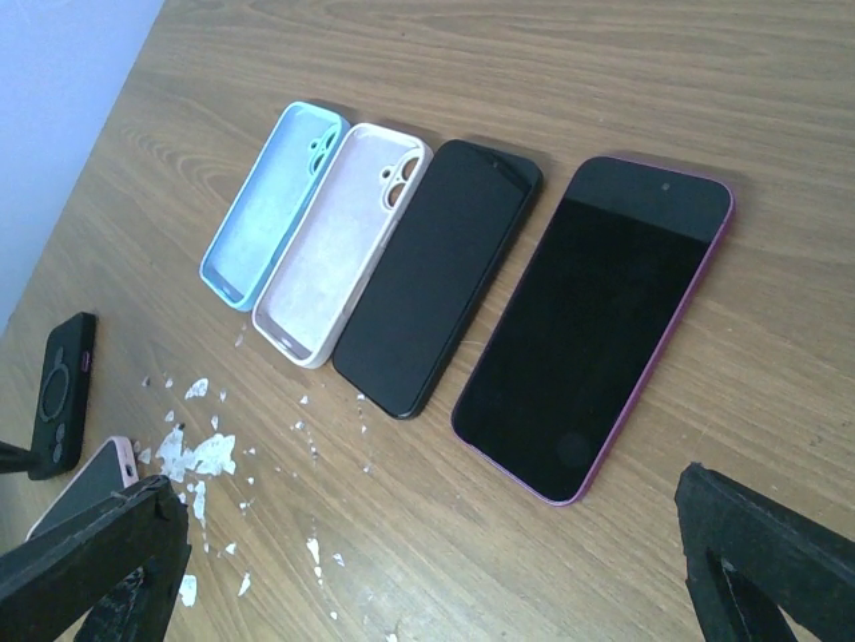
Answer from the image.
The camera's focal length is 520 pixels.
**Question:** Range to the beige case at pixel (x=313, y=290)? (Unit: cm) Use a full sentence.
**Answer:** The distance from the camera to the beige case at pixel (x=313, y=290) is 33.0 centimeters.

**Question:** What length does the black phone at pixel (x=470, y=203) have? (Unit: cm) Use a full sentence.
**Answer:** The estimated length of the black phone at pixel (x=470, y=203) is 14.6 centimeters.

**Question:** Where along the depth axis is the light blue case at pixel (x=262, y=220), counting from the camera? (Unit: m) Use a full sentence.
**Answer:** The distance from the camera to the light blue case at pixel (x=262, y=220) is 0.380 meters.

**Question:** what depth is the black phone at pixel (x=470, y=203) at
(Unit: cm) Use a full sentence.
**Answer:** The z-distance from the camera to the black phone at pixel (x=470, y=203) is 27.3 centimeters.

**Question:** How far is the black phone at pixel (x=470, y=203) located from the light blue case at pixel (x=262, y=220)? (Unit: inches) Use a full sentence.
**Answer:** distance from the black phone at pixel (x=470, y=203) to the light blue case at pixel (x=262, y=220) is roughly 7.0 inches

